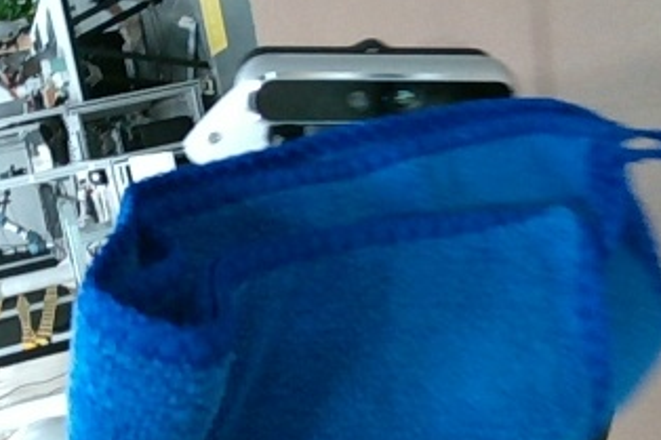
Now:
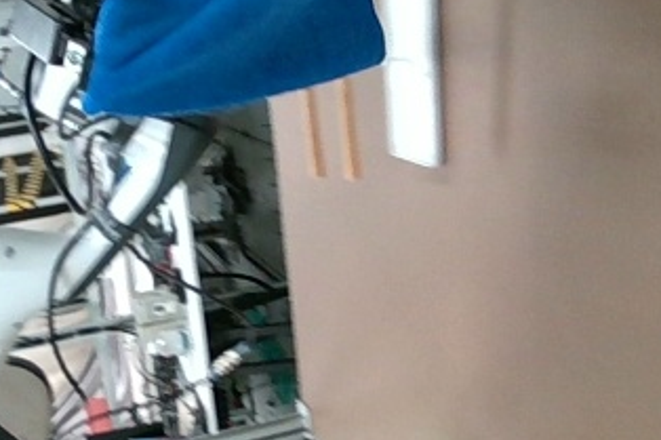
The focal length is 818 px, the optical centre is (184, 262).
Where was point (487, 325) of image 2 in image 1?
hidden
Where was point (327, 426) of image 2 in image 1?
out of view
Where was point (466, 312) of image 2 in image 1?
hidden
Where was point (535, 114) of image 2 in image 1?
hidden
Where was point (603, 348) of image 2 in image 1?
out of view
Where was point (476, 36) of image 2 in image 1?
hidden
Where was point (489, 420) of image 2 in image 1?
out of view
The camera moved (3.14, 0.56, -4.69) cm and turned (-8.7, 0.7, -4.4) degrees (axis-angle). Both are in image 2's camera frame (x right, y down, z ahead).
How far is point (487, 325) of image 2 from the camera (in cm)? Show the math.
Match in image 1: hidden, so can't triangulate
Estimated depth ≈ 91.5 cm
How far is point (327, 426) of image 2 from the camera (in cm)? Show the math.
Match in image 1: out of view, so can't triangulate
Estimated depth ≈ 157.5 cm
